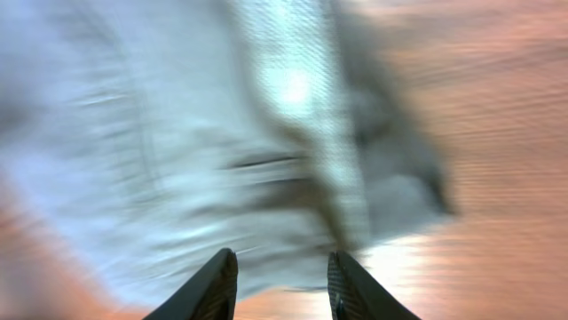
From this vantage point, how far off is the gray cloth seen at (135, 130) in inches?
roughly 8.0 in
